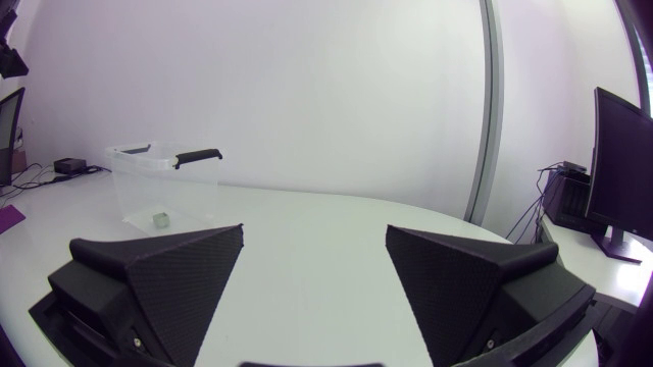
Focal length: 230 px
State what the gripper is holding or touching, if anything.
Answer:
Nothing; the jaws are empty.
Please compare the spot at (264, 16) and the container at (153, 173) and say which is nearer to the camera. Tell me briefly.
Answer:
Closer: the container at (153, 173)
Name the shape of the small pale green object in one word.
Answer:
Cube
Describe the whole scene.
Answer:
Two dark gripper jaws are open over a glossy white table with a pale wall behind it. On the left, a clear plastic bin with black handles has a small pale green block inside, near some cables and a small black device. A dark monitor stands on another white surface at the right.
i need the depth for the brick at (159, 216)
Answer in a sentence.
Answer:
I'd estimate 14.1 in.
